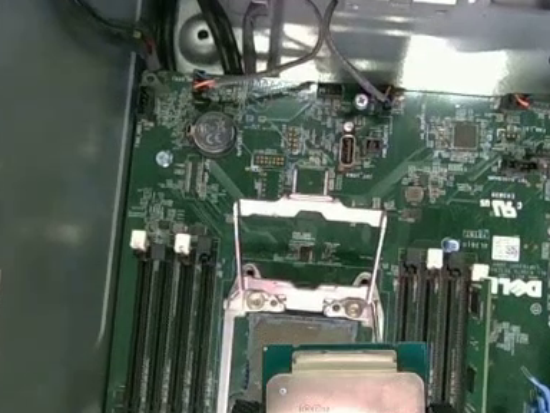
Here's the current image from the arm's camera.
the spot at <241, 304> depth estimate - 273 millimeters
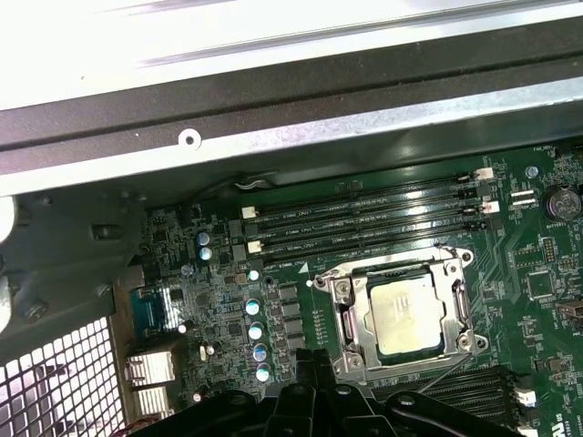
the spot at <133, 392> depth estimate - 197 millimeters
